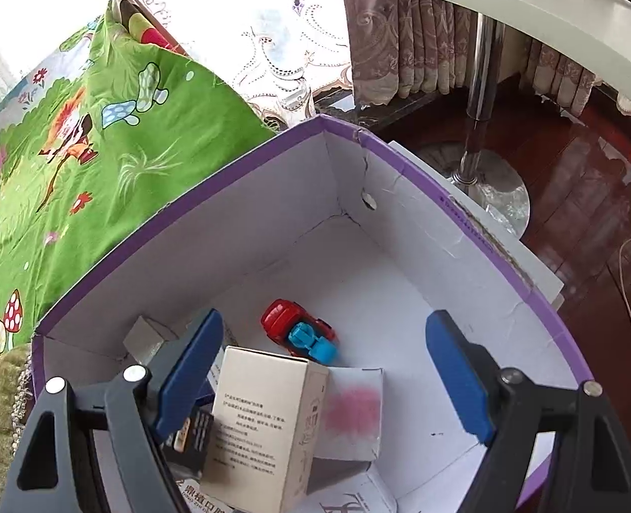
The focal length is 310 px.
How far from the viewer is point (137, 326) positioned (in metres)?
0.23

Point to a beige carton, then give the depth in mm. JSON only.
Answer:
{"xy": [265, 433], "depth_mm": 141}

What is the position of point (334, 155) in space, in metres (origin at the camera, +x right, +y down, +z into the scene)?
(0.014, -0.073, 0.216)

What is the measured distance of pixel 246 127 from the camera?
21.5cm

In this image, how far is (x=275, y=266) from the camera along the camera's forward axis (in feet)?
0.91

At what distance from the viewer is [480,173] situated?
84.9cm

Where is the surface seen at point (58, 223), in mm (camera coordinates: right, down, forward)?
(-260, -25, 232)

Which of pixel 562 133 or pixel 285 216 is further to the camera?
pixel 562 133

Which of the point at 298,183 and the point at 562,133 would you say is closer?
the point at 298,183

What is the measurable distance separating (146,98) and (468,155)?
0.68m

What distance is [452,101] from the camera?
3.021 ft

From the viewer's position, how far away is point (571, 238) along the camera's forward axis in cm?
76.6

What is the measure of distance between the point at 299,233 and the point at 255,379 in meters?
0.15

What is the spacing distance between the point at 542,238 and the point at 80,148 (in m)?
1.14

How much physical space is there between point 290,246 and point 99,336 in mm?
197

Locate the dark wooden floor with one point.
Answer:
[623,216]

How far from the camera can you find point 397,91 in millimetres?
864

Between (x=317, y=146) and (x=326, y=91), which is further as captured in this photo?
(x=326, y=91)

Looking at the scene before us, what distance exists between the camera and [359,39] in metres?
0.69
